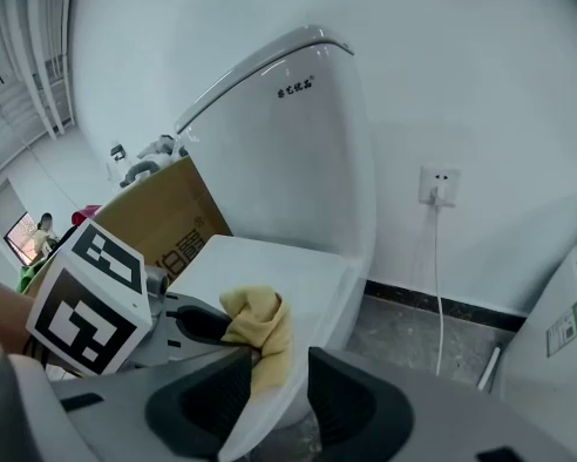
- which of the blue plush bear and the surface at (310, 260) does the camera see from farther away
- I'd need a view that shows the blue plush bear, and this one doesn't.
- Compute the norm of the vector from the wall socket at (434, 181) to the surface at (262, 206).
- 37.0 cm
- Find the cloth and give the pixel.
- (259, 319)
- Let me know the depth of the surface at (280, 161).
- 26.3 cm
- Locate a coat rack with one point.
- I don't see a coat rack.
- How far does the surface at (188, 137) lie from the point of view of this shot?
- 33.8 cm
